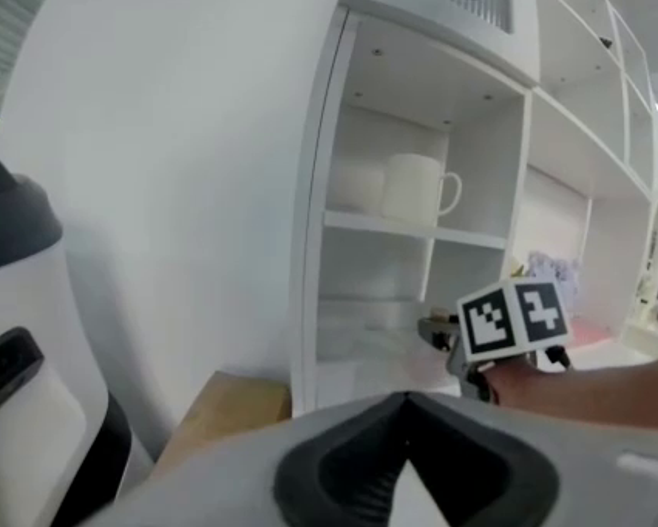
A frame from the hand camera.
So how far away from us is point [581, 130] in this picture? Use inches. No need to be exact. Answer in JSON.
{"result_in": 10}
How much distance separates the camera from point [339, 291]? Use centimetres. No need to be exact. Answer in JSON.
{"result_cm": 50}
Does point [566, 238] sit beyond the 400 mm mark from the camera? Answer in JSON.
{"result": true}
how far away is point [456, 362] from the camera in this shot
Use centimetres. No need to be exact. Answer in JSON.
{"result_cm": 21}
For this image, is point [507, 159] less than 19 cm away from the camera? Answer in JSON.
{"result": false}
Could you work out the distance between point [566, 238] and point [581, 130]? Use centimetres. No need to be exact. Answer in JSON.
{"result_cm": 50}
